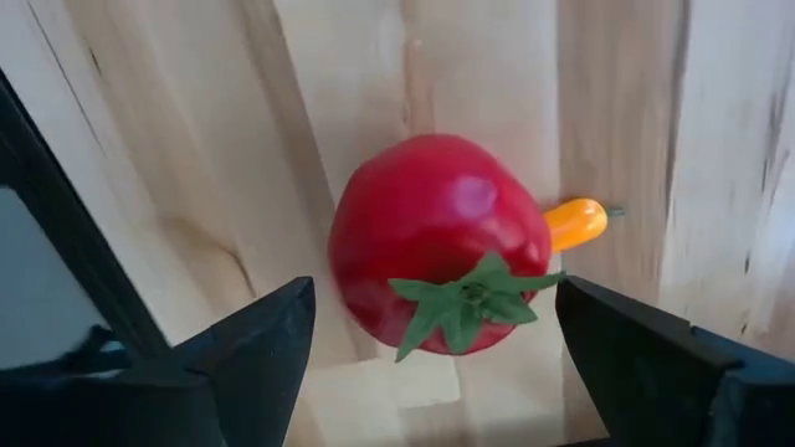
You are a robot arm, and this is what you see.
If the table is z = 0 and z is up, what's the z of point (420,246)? Relative to the table, the height of point (420,246) is 5.6 cm.
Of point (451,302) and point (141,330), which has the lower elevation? Of point (451,302) and point (141,330), point (141,330) is lower.
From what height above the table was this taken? The camera is 14.4 cm above the table.
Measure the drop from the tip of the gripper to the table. The fingertips are 5.6 cm off the table.
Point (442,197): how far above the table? Measured up from the table, point (442,197) is at 5.1 cm.
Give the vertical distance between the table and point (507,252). Point (507,252) is 5.6 cm above the table.
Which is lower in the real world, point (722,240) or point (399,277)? The one that's lower is point (722,240).
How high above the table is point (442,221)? Point (442,221) is 5.4 cm above the table.
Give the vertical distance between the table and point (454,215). Measured up from the table, point (454,215) is at 5.4 cm.
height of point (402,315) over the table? Point (402,315) is 5.9 cm above the table.
